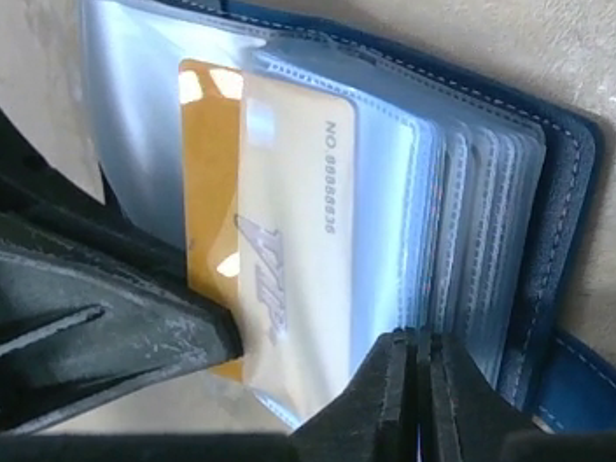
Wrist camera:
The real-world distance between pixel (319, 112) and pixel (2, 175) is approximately 11.0 cm.
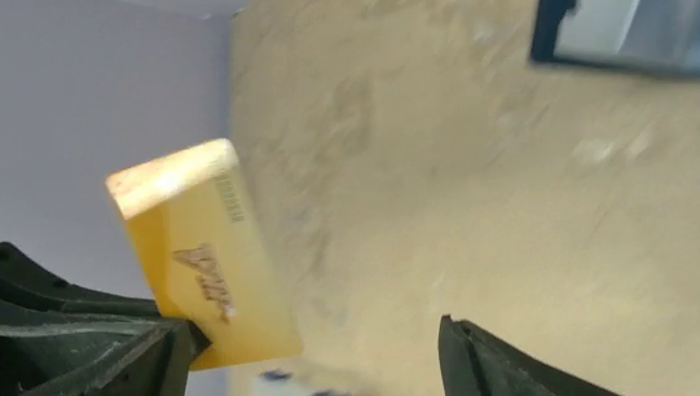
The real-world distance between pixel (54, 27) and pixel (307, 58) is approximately 40.0 cm.
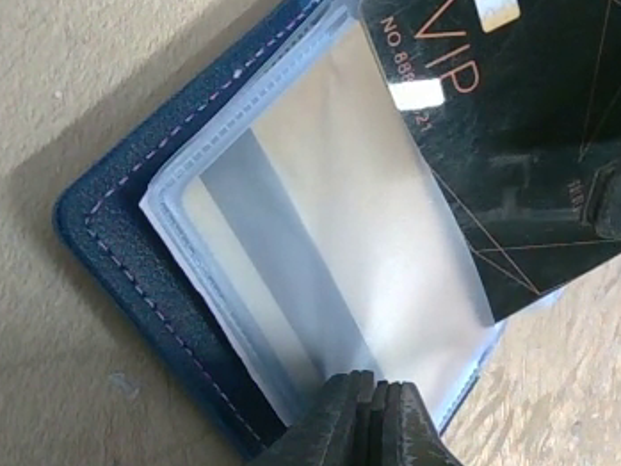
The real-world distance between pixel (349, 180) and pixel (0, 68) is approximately 6.7 cm.
